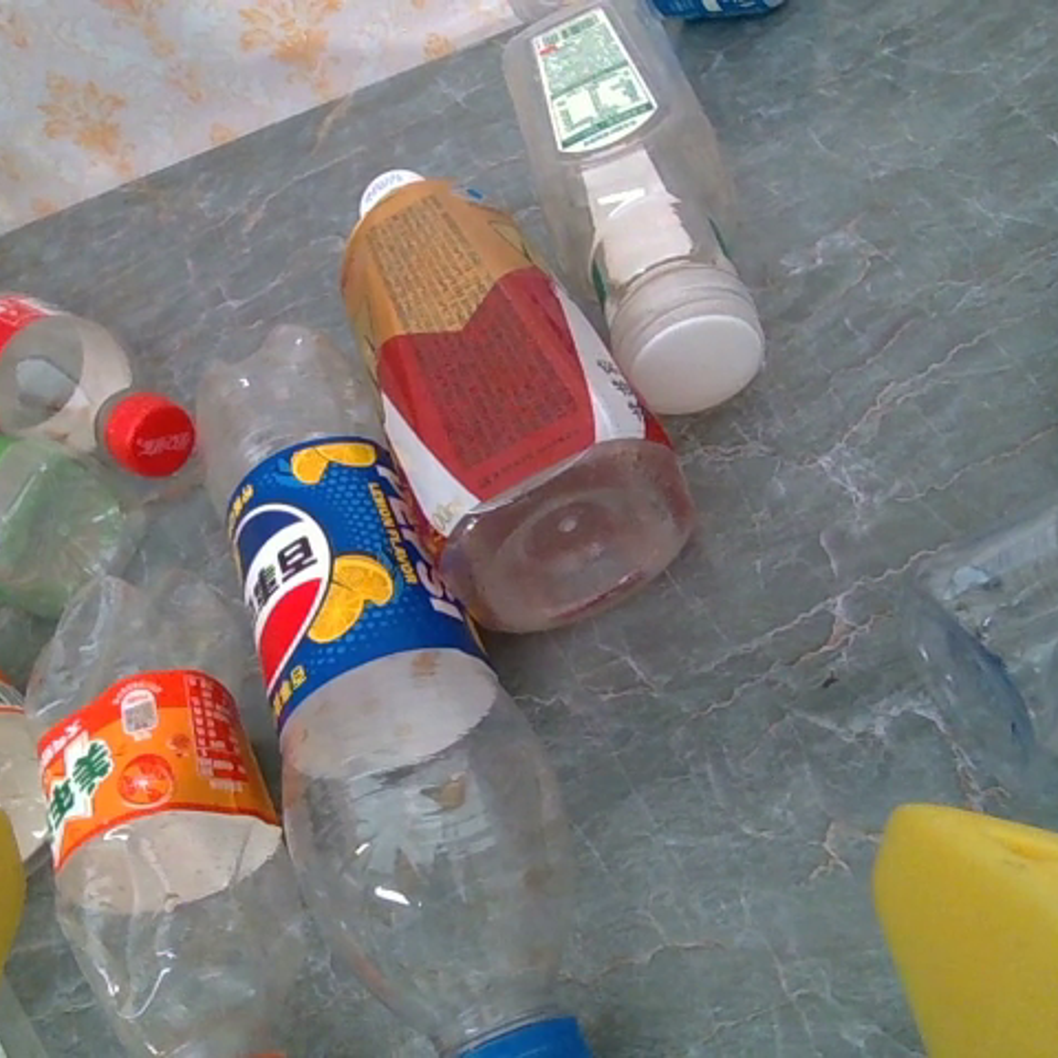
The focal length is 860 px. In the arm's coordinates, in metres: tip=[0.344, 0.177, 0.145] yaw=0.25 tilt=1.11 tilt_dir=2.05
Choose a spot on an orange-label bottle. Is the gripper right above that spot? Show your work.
Orange-label bottle: at (157, 743)
Where the gripper would land: (690, 981)
Error right in the image ≈ -0.113 m
Error up in the image ≈ 0.054 m
Image right, in the arm's axes = (cos(yaw), sin(yaw)) = (cos(0.25), sin(0.25)) = (0.969, 0.247)
Image up, in the arm's axes = (-sin(yaw), cos(yaw)) = (-0.247, 0.969)
Move = error right · image right + error up · image up = -0.113 · (0.969, 0.247) + 0.054 · (-0.247, 0.969) = (-0.123, 0.024) m
New position = tip + move = (0.344, 0.177) + (-0.123, 0.024) = (0.221, 0.201) m
Length of the move = √((-0.123)² + 0.024²) = 0.125 m
Lined up (within 0.02 m)? 0.125 ≥ 0.02, so no
